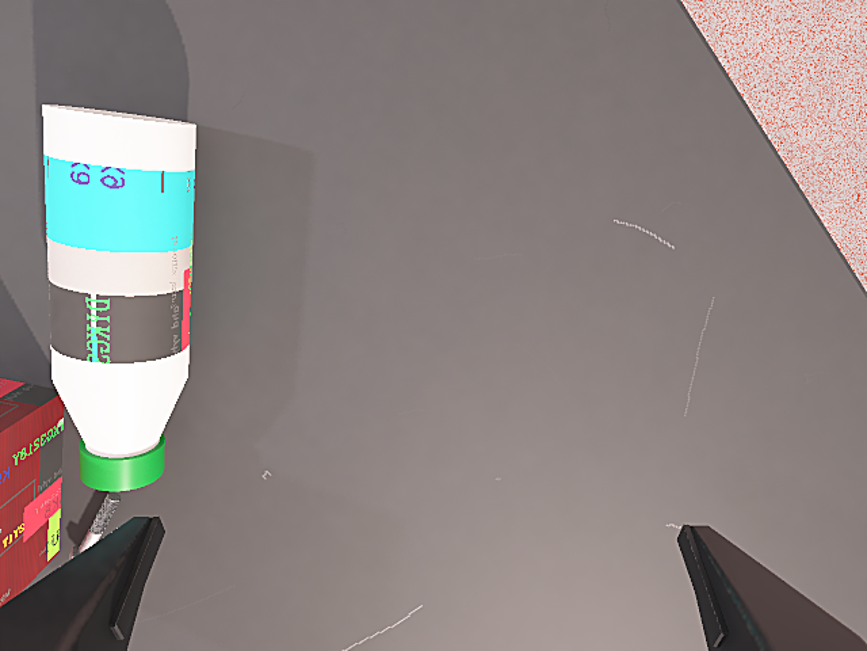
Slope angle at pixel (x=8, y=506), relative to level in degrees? 90°
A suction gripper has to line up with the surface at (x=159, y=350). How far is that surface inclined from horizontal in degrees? 57°
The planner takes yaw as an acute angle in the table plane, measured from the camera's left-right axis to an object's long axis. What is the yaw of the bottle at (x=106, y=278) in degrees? 82°
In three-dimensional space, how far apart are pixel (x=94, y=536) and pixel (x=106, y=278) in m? 0.137 metres
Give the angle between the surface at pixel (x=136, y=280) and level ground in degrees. 37°
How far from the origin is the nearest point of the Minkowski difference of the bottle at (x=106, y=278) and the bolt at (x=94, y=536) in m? 0.026 metres
